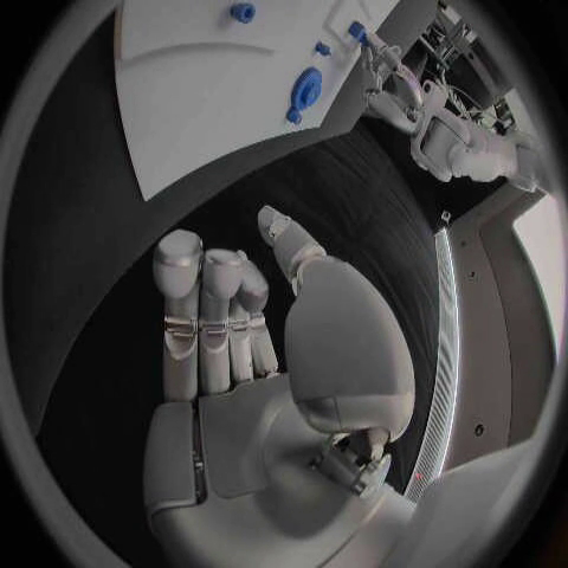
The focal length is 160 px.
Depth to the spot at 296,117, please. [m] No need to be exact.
0.19
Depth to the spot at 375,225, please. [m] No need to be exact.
1.13
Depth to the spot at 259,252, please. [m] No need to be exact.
0.70
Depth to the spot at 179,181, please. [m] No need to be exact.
0.15
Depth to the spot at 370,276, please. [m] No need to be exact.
0.96
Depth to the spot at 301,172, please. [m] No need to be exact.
0.94
